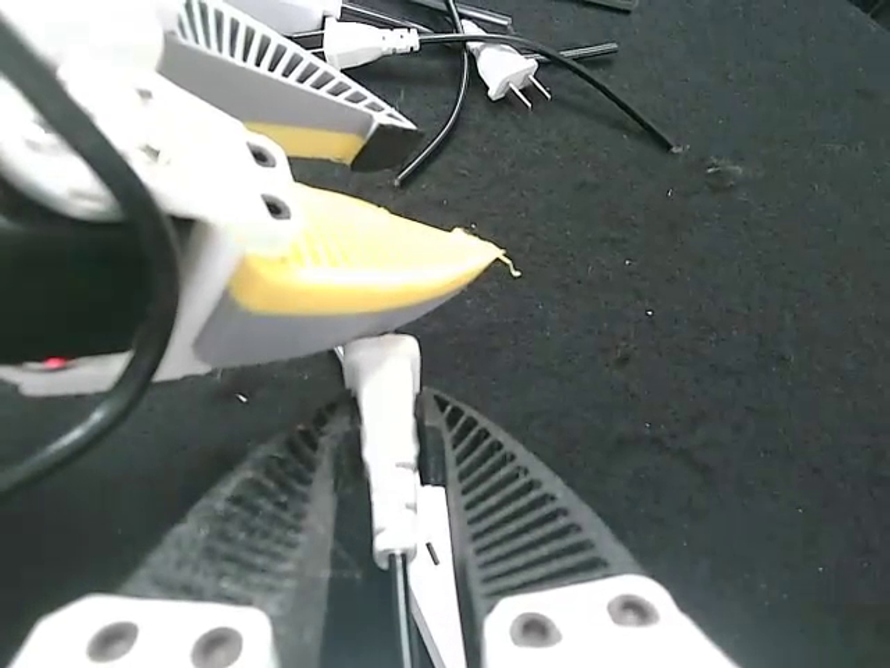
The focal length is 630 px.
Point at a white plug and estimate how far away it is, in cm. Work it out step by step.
Pixel: (383, 383)
Opposite edges: (377, 336), (413, 553)
Span in pixels = √((413 - 377)² + (553 - 336)²) = 220 px
Real span ≈ 3.8 cm
Depth = focal length × real span / span in pixels = 630 × 3.8 / 220 = 10.9 cm
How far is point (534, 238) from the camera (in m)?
0.246
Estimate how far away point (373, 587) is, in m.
0.181
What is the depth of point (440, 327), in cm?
22.2
